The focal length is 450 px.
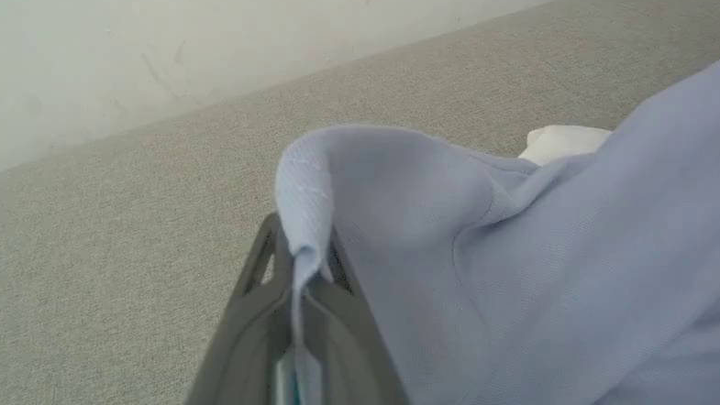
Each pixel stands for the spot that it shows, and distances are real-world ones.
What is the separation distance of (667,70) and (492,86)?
0.412 ft

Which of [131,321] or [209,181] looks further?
[209,181]

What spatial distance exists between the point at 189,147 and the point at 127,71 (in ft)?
0.733

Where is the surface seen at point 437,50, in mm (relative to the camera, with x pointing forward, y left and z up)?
(404, -70, 136)

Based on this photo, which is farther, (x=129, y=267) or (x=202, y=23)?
(x=202, y=23)

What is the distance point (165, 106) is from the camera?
21.32 inches

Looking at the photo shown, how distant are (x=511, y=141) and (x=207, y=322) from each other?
21.7cm

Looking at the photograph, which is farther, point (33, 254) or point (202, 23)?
point (202, 23)

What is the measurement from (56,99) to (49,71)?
0.125 feet

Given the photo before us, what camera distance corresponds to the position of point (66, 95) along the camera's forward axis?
1.605 ft

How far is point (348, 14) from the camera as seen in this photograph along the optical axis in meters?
0.529

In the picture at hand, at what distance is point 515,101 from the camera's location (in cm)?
33.6

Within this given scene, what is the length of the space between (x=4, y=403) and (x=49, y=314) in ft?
0.166

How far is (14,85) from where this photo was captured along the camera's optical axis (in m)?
0.459

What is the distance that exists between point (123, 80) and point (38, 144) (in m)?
0.144

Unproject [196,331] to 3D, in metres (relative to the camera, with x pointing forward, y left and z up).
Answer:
(0.239, 0.086, -0.068)

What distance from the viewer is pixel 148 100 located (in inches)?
20.74

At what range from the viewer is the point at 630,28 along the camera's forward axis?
0.394 meters

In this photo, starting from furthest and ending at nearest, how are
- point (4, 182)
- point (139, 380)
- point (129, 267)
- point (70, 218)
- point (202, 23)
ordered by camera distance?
point (202, 23) → point (4, 182) → point (70, 218) → point (129, 267) → point (139, 380)

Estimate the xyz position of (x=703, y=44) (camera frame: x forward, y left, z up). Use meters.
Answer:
(0.366, -0.271, 0.125)

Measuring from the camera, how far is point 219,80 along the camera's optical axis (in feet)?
1.766

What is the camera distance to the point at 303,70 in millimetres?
564

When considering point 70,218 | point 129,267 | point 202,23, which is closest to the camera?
point 129,267
